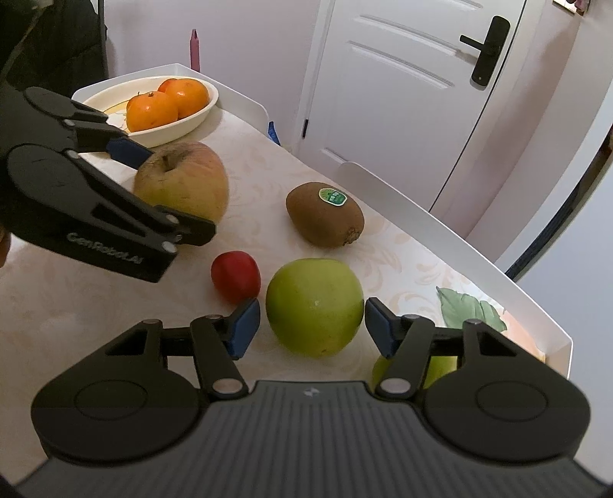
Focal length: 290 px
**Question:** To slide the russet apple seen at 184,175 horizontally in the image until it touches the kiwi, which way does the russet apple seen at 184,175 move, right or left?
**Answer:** Right

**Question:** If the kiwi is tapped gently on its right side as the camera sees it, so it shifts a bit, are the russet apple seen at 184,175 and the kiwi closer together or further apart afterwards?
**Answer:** Closer together

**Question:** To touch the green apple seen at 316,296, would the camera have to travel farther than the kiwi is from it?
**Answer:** No

